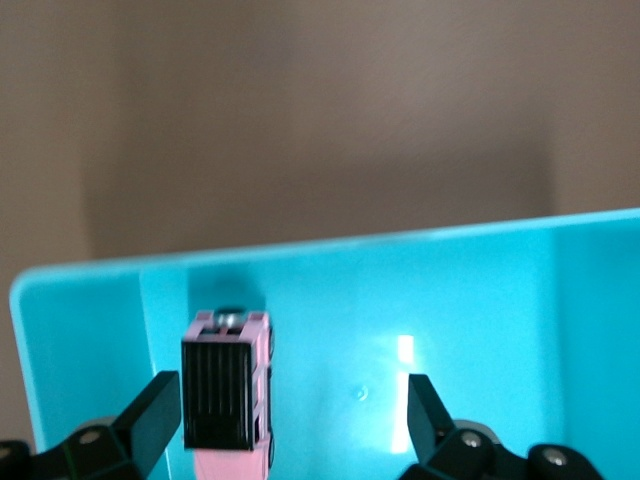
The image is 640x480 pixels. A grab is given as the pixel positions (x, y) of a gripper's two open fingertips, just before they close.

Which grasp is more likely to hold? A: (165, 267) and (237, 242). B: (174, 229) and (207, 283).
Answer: B

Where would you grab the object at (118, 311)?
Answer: [[133, 231], [168, 288]]

